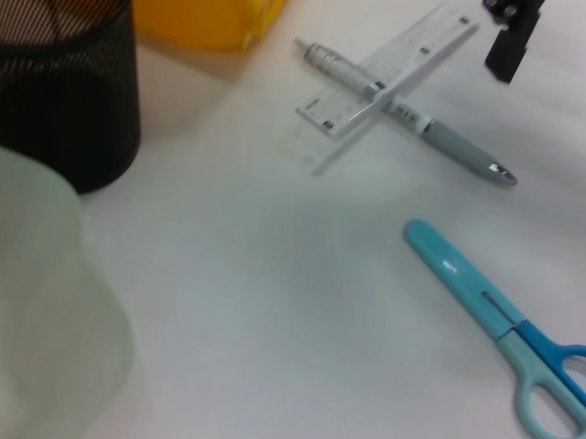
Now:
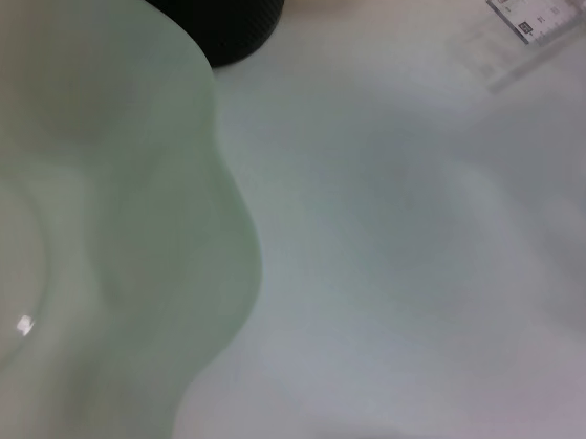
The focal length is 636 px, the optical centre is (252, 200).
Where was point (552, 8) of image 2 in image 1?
[347, 107]
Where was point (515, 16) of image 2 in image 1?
[318, 117]
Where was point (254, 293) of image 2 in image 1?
[132, 363]
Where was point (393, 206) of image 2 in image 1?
[251, 278]
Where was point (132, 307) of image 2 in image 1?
[43, 401]
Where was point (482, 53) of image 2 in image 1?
[304, 148]
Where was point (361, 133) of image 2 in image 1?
[218, 225]
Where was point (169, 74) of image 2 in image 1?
[46, 207]
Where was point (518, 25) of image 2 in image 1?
[322, 124]
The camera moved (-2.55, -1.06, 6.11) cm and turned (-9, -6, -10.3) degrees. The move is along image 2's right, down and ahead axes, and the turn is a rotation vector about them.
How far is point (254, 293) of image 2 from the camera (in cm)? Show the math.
Same point in image 1: (132, 363)
Lens distortion: small
Without the rotation = (132, 363) rotated by (9, 6, 10.3) degrees = (185, 242)
Shift in x = 185 - 254 = -69 px
Pixels from centre = 185 - 252 = -67 px
Depth = (focal length × move right - pixels from centre × move ahead) / shift = (636 × (-2.55) - (-67) × 6.11) / (-69) = (-1621.8 - (-409.37)) / (-69) = -1212.43 / (-69) = 17.6 cm
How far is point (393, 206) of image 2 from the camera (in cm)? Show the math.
Same point in image 1: (251, 278)
Lens distortion: small
Without the rotation = (251, 278) rotated by (9, 6, 10.3) degrees = (312, 183)
Shift in x = 312 - 393 = -81 px
Pixels from centre = 312 - 252 = 60 px
Depth = (focal length × move right - pixels from centre × move ahead) / shift = (636 × (-2.55) - 60 × 6.11) / (-81) = (-1621.8 - 366.6) / (-81) = -1988.4 / (-81) = 24.5 cm
